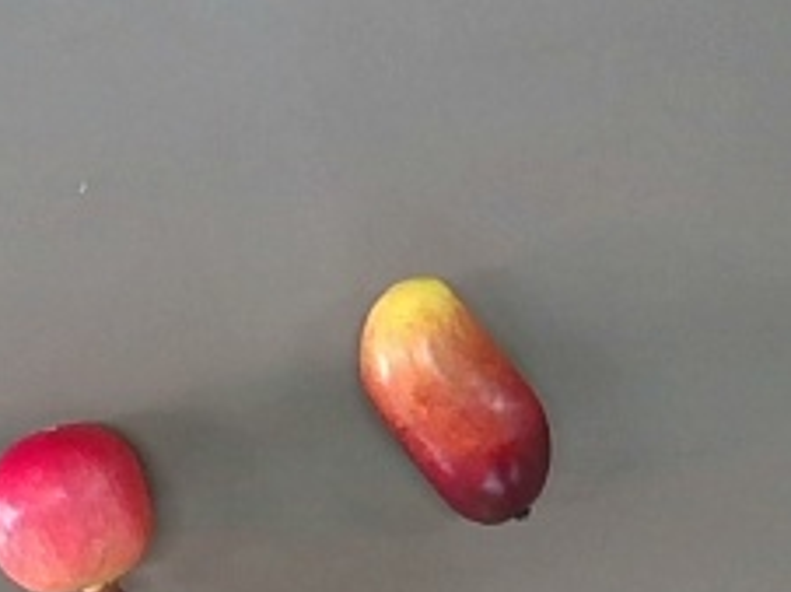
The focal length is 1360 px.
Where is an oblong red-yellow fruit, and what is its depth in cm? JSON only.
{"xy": [446, 387], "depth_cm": 60.3}
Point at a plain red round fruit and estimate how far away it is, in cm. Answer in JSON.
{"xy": [64, 492], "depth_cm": 60.1}
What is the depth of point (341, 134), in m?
0.620
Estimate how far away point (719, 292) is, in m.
0.640
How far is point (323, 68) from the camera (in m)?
0.613
